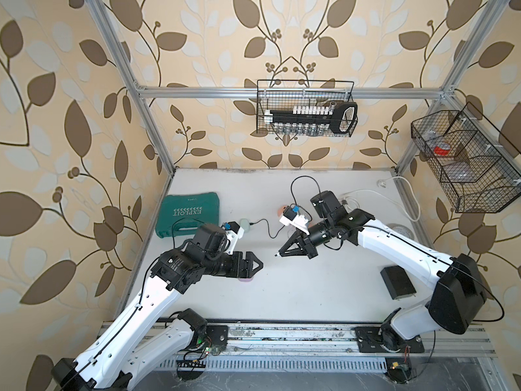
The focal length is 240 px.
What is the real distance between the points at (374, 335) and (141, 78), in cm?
121.5
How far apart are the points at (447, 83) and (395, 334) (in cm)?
89.2
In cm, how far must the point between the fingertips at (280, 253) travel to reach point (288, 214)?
13.1
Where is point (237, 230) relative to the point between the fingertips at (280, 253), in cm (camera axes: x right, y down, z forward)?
-12.3, -7.3, -3.1
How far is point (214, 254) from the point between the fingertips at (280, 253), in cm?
22.0
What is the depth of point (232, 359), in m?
0.720
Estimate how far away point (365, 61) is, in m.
0.861
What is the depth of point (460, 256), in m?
0.454
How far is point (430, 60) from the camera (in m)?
0.856
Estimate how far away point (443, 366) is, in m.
0.707
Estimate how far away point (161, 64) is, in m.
0.872
